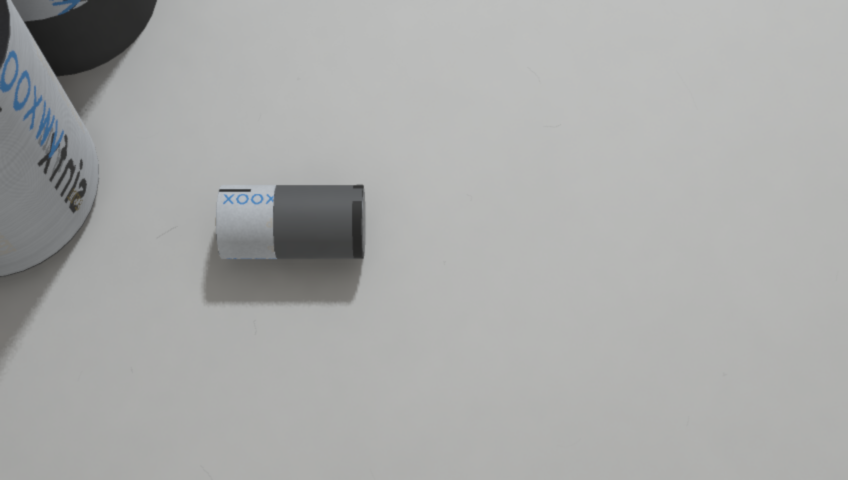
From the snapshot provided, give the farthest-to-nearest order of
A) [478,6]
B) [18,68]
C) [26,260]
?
[478,6] > [26,260] > [18,68]

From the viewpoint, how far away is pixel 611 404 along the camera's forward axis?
0.40m

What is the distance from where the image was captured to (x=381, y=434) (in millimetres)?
399

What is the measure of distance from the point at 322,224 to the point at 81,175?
8.6 centimetres

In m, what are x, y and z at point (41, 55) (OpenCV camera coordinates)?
(-0.120, -0.058, 0.369)

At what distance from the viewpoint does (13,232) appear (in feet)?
1.27

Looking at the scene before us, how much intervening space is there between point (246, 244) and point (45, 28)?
10.6 centimetres

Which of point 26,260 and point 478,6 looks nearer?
point 26,260

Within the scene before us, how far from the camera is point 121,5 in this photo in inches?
16.86

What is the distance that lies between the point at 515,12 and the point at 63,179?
0.18 meters

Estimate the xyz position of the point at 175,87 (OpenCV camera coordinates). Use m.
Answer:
(-0.094, -0.058, 0.444)

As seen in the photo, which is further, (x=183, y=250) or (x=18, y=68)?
(x=183, y=250)

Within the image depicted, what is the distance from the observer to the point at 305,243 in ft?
1.32

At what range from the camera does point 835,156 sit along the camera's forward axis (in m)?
0.44

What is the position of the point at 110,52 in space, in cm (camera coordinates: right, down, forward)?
(-11.8, -7.1, 44.4)

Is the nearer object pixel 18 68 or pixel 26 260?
pixel 18 68

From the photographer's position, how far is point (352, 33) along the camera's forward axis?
0.45m

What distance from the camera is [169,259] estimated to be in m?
0.42

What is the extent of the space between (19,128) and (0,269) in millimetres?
76

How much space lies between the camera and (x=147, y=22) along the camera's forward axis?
45.3 cm

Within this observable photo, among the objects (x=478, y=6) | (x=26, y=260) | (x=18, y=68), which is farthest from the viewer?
(x=478, y=6)

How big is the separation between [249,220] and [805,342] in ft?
0.65
